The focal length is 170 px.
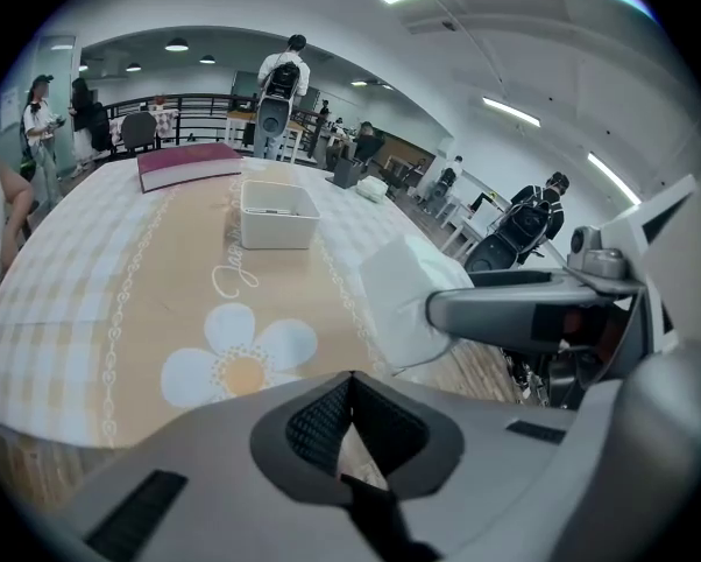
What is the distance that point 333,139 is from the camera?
2819mm

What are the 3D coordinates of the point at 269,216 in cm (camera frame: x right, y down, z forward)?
(-11.6, -9.4, 23.3)

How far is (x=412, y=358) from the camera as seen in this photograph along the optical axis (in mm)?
112

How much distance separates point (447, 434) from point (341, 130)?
13.088 ft

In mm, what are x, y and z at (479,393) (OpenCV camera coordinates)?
(1103, 958, 1135)

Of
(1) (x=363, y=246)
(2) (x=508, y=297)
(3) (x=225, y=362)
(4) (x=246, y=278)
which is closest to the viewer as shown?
(2) (x=508, y=297)

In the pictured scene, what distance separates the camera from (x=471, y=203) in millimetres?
3629

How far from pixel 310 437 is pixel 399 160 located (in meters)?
5.153

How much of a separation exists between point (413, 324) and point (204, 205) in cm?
42.6

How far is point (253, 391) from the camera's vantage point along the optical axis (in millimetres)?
143

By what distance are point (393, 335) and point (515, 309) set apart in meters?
0.078

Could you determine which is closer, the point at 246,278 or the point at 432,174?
the point at 246,278

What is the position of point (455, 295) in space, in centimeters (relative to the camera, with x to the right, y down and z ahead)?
(5.9, 0.8, 9.0)

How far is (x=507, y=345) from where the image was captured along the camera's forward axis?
6.7 centimetres

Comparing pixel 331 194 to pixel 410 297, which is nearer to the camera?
pixel 410 297

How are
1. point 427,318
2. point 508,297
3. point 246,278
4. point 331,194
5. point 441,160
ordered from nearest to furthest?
1. point 508,297
2. point 427,318
3. point 246,278
4. point 331,194
5. point 441,160

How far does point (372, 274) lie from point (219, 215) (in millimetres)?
336

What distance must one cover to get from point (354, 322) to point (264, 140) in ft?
7.743

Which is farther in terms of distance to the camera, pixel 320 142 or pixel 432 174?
pixel 432 174

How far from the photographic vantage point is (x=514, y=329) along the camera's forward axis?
0.209 feet

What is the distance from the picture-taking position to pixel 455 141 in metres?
3.533

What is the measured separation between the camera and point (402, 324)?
0.379 feet

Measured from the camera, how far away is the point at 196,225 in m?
0.247
